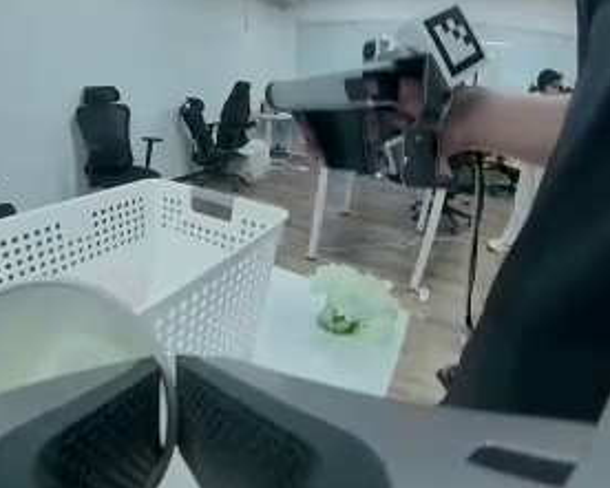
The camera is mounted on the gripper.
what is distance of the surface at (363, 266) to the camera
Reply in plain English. Measured from the camera, the surface at (363, 266) is 2.52 m away.
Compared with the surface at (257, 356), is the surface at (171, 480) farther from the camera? Nope
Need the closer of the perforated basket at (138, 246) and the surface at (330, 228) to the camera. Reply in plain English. Of the perforated basket at (138, 246) and the surface at (330, 228), the lower depth value goes to the perforated basket at (138, 246).
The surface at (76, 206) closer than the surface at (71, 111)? Yep
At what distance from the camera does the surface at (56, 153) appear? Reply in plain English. The depth of the surface at (56, 153) is 2.09 m.
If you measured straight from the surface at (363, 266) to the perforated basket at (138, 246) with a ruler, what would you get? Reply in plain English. Straight-line distance, the surface at (363, 266) to the perforated basket at (138, 246): 2.13 m.
